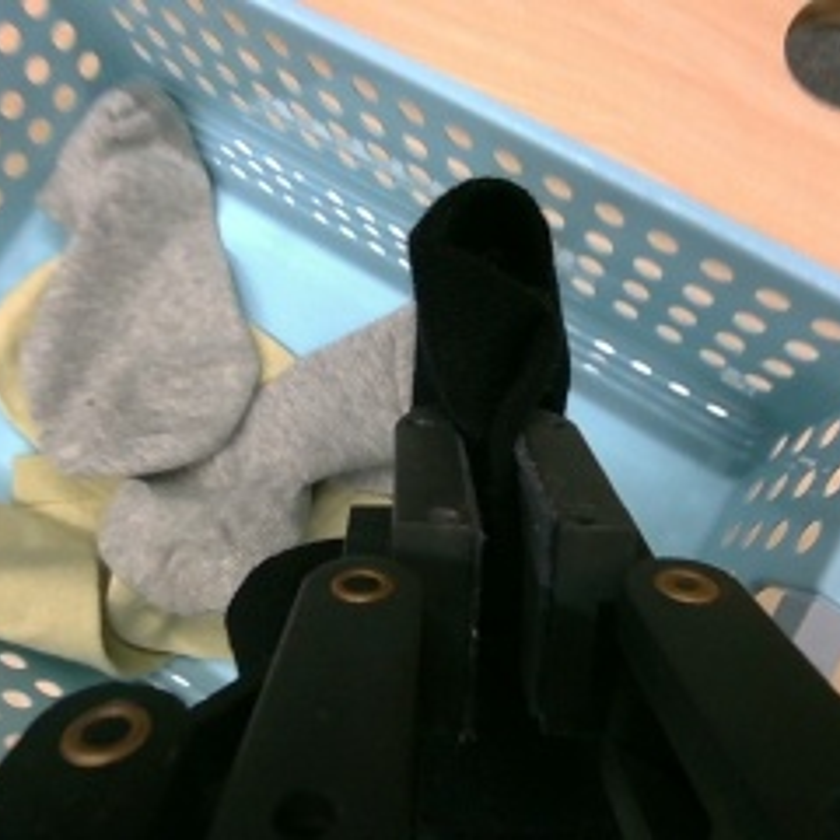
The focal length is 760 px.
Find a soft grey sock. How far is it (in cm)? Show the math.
Position in the image: (138, 351)
Opposite edges: (39, 308), (221, 257)
Size in pixels = √((221 - 39)² + (308 - 257)²) = 189 px
Real size ≈ 6.1 cm
Distance = focal length · real size / size in pixels = 760 · 6.1 / 189 = 24.5 cm
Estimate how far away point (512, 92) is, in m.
0.279
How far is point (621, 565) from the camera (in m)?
0.076
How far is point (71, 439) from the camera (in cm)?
23.1
